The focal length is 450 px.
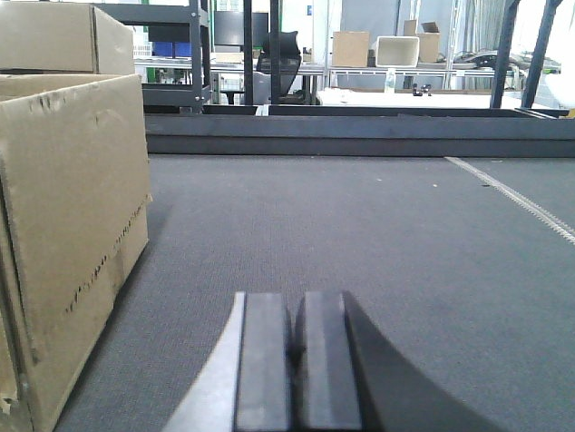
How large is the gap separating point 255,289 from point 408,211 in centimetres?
30.7

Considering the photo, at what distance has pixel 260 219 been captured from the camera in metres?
0.626

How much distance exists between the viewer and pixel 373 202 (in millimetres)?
696

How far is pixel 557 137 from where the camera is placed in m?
0.955

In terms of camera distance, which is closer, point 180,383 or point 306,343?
point 306,343

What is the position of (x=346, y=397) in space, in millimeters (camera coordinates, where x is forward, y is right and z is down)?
(78, 10, 31)

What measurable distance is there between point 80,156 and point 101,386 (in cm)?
16.5

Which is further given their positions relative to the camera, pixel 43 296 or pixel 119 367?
pixel 119 367

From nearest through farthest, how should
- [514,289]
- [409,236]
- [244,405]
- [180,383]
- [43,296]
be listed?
[244,405]
[43,296]
[180,383]
[514,289]
[409,236]

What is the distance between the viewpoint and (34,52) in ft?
3.006

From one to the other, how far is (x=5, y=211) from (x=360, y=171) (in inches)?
27.13

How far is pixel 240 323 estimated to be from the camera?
98mm

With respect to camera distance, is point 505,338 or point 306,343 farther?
point 505,338

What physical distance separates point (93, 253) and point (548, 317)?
1.314ft

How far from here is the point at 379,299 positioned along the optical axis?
441mm

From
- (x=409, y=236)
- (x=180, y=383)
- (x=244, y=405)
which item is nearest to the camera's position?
(x=244, y=405)

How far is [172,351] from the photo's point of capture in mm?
364

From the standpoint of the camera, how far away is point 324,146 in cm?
94.6

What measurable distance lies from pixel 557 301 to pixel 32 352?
1.467ft

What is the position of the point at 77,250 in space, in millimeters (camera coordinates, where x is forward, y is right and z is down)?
(315, -146, 24)

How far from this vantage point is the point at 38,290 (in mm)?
256

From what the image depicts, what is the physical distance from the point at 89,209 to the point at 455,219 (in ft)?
1.612

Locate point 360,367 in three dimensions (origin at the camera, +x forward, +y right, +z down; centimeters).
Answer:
(8.3, 1.3, 2.8)
